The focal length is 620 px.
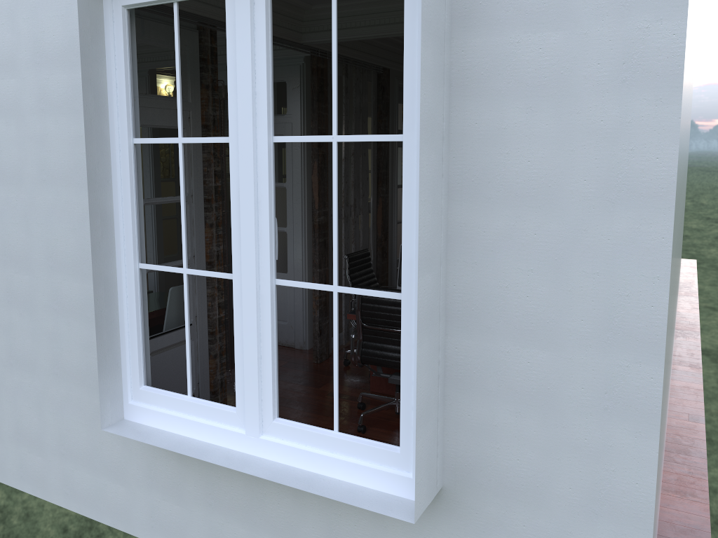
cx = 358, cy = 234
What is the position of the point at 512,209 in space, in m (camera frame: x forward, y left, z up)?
(2.04, -0.50, 0.08)

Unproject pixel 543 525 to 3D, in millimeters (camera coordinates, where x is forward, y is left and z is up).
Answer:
(2118, -628, -993)

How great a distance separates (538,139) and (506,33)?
35 cm

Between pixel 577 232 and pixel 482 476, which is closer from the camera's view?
pixel 577 232

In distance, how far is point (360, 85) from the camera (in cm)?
611

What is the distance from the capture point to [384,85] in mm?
6472

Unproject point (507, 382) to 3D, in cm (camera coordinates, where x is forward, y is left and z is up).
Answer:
(212, -51, -51)

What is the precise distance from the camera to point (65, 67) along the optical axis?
2.97 meters

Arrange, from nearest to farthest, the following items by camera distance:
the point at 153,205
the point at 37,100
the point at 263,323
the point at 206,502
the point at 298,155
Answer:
the point at 263,323 → the point at 206,502 → the point at 37,100 → the point at 153,205 → the point at 298,155

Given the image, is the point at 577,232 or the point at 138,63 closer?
the point at 577,232

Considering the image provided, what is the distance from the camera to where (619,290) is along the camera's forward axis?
1917mm

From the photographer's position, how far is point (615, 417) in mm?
1966

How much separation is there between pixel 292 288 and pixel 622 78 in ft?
14.8

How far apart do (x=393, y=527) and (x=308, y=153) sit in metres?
3.96

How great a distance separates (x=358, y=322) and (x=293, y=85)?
256cm

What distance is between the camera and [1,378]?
351 cm

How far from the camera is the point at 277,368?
246cm

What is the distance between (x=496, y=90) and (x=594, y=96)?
305 millimetres

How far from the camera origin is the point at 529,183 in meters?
2.01

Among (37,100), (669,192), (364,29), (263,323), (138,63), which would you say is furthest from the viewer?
(138,63)

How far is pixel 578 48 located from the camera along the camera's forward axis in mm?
1893

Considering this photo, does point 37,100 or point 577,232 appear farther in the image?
point 37,100

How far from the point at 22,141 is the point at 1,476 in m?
1.97
